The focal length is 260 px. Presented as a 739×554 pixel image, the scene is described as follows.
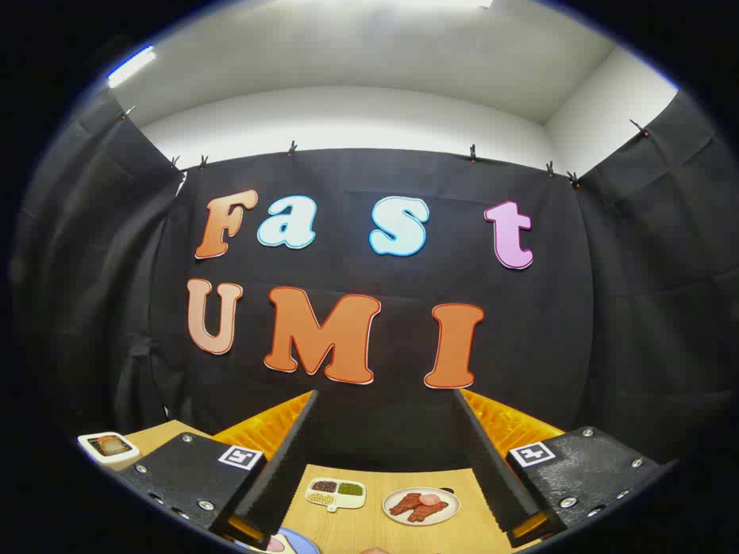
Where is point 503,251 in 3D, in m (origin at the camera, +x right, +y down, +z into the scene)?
(0.432, -0.097, 0.761)

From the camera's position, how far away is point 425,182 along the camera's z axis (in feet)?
2.88

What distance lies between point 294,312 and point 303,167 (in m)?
0.65

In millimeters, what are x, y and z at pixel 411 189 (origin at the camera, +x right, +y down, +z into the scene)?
(143, -356, 864)

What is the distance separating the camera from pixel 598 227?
29.49 inches

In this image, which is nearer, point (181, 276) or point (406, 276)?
point (406, 276)

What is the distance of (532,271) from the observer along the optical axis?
73.8 cm

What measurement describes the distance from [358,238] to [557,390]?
890 mm

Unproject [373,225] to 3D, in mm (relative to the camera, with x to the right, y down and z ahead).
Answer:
(11, -187, 813)

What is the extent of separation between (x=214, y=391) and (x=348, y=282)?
2.394 feet

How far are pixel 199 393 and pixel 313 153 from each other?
124.1 centimetres

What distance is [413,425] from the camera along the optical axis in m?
0.66

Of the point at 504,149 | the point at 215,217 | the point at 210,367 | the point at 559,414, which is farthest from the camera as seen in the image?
the point at 504,149

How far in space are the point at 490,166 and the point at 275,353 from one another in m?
1.17

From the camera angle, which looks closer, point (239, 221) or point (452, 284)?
point (452, 284)

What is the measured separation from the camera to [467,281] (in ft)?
2.43

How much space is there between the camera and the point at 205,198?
38.41 inches

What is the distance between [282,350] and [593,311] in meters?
1.09

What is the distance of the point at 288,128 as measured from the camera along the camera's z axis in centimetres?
160.4

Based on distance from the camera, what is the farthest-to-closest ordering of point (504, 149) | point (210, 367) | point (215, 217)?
point (504, 149)
point (215, 217)
point (210, 367)

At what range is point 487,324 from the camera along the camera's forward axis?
705 millimetres

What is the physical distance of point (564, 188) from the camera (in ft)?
2.83

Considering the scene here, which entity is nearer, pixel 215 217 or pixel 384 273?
pixel 384 273
